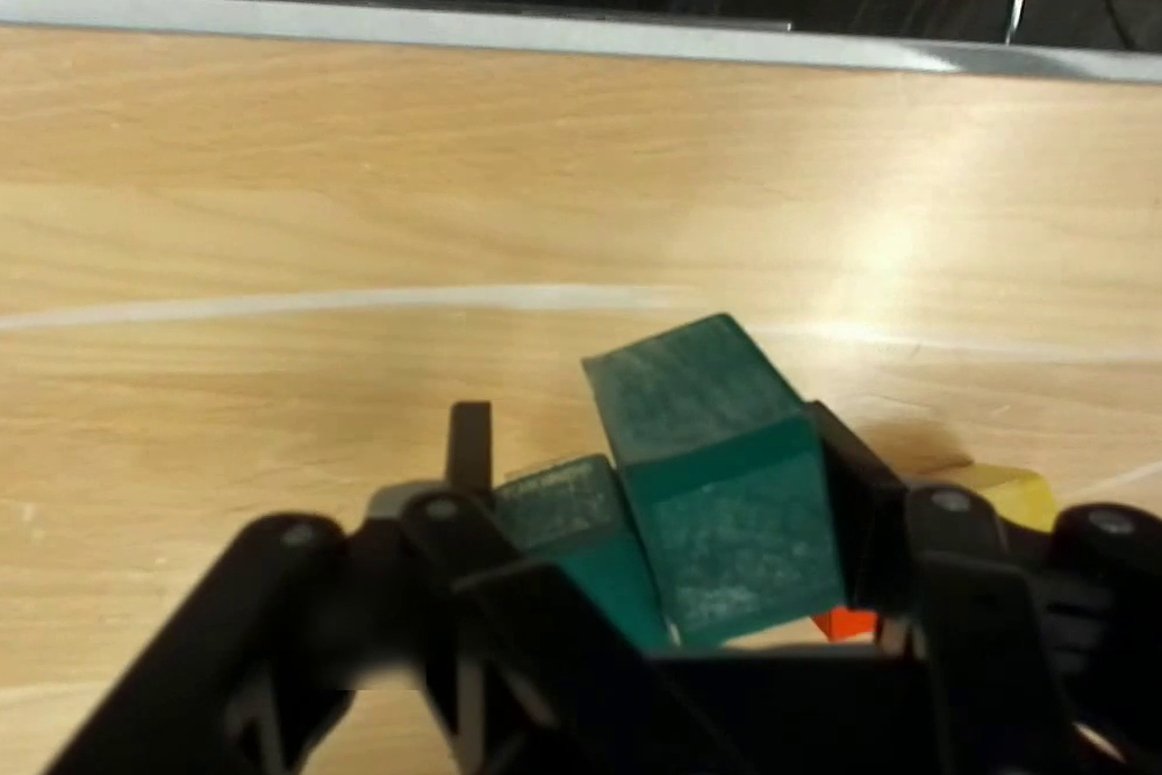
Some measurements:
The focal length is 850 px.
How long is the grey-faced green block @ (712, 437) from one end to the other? 5.7 centimetres
